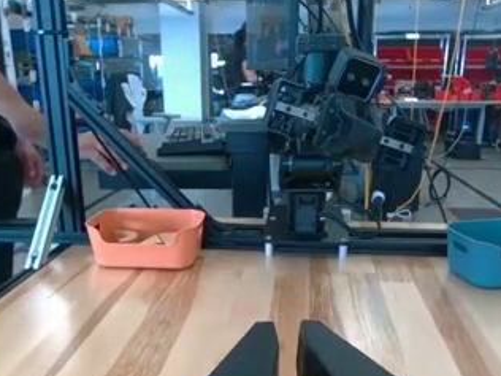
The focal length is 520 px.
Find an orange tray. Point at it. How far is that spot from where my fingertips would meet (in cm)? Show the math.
Where the fingertips would meet: pixel (289, 345), depth ~ 10.9 cm
Orange tray: pixel (159, 235), depth ~ 74.0 cm
Ahead = object depth - fingertip depth = 74.0 - 10.9 = 63.1 cm
Right of the fingertips ~ -12.5 cm
Down from the fingertips ~ -5.0 cm
Total distance = sqrt(ahead**2 + right**2 + down**2) = sqrt(63.1**2 + (-12.5)**2 + (-5.0)**2) = 64.5 cm
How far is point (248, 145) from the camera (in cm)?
112.4
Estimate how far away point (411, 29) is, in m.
4.420
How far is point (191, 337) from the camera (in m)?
0.517
